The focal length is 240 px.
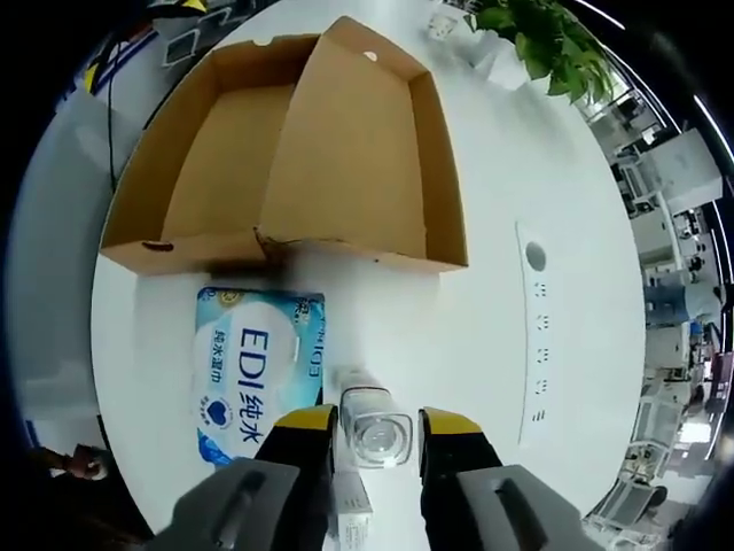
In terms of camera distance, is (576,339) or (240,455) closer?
(240,455)

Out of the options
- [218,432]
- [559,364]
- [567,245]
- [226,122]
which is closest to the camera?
[218,432]

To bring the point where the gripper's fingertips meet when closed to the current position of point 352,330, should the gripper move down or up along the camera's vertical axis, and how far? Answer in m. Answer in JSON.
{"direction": "up", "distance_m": 0.026}

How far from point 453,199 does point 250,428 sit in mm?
242

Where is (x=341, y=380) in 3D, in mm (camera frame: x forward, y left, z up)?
(201, 33, -73)

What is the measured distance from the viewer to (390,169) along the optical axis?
216mm

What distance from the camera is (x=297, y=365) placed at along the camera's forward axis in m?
0.143

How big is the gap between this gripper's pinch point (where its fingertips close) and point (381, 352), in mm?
85

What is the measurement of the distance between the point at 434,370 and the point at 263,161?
27.7cm

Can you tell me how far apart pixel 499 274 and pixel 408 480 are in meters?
0.247

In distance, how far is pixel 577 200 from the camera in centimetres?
32.6

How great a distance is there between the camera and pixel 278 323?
0.457 ft

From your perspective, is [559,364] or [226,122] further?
[559,364]

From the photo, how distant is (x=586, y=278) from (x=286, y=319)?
17.32 inches

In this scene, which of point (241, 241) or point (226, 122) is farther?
point (226, 122)

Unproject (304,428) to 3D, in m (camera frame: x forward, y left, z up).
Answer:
(0.078, 0.028, -0.050)

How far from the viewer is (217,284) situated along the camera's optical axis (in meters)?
0.187

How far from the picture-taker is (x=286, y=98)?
22.2 centimetres

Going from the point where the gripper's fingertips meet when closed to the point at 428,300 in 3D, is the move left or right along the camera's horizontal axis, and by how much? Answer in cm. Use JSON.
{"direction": "right", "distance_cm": 3.5}

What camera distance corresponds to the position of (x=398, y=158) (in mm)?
222

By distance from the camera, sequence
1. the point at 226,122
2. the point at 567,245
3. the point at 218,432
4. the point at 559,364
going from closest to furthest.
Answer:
the point at 218,432, the point at 226,122, the point at 559,364, the point at 567,245

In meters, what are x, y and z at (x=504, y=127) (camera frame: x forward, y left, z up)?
(0.302, -0.214, 0.289)

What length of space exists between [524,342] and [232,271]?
1.051ft

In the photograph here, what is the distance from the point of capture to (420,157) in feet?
0.766

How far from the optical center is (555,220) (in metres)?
0.294

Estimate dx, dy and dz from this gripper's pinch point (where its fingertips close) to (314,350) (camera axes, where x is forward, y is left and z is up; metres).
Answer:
(0.031, 0.055, 0.018)

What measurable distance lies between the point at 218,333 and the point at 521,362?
0.980 ft
